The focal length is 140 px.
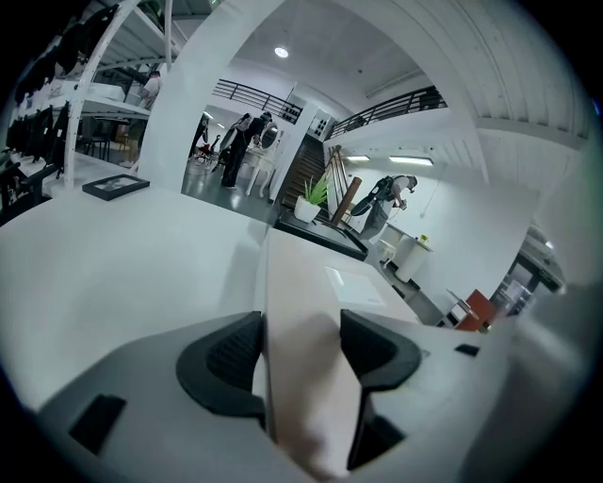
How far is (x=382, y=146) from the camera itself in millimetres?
3204

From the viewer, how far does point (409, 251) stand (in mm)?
2509

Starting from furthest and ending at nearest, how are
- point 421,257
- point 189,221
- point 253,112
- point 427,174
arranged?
point 253,112, point 427,174, point 421,257, point 189,221

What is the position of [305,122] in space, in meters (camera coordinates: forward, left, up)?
(2.404, -0.103, 2.446)

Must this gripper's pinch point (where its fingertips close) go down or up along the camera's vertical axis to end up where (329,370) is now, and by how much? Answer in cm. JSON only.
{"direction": "down", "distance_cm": 2.5}

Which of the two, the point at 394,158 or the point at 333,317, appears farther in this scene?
the point at 394,158

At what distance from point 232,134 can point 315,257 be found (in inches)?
114.52

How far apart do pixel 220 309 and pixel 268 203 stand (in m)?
2.75

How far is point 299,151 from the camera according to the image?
2359mm

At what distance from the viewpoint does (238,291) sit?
0.621ft

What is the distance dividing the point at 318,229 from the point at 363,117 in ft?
19.01

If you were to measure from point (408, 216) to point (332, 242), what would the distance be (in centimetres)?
348.0

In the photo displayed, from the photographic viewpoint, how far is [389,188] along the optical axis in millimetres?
1848

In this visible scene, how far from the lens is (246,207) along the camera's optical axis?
2222mm

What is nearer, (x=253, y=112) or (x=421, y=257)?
(x=421, y=257)

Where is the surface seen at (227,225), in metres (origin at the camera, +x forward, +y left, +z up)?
(0.316, 0.174, 0.038)

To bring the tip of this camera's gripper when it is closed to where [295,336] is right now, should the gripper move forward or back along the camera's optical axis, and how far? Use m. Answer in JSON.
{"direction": "back", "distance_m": 0.027}

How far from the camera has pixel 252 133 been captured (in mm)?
2101

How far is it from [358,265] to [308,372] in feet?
0.52

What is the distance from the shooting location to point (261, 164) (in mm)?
2400

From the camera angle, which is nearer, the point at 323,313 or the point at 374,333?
the point at 374,333

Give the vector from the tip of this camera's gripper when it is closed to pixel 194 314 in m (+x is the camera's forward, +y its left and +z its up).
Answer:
(0.021, 0.130, -0.031)

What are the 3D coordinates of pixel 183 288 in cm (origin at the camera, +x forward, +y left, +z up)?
(14.8, 15.2, -6.0)

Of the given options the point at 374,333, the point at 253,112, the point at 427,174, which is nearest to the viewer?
the point at 374,333

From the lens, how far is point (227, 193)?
94.58 inches

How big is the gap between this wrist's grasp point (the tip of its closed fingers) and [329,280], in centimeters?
3.5

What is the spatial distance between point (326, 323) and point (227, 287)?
5.96 inches
